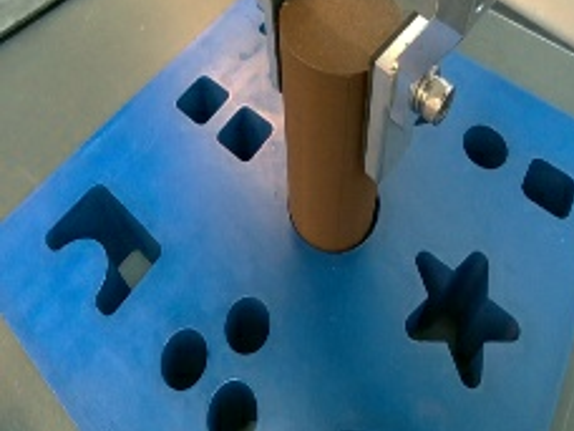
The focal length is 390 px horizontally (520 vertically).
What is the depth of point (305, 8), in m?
0.127
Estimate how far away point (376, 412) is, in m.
0.144
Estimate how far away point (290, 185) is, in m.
0.164
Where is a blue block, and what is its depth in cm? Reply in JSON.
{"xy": [162, 283], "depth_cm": 16.8}
